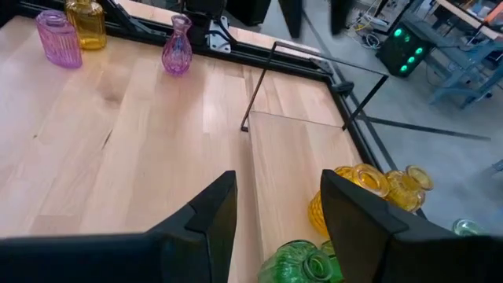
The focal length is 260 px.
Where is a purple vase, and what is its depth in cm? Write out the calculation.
Location: (177, 51)
Edge pixels: (177, 15), (177, 75)
Apparent size = 75 - 15 = 60 px
Actual size ~ 11.2 cm
Depth = focal length * actual size / apparent size = 260 * 11.2 / 60 = 48.5 cm
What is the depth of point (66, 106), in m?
0.400
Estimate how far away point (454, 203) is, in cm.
194.5
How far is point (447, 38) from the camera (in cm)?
319.8
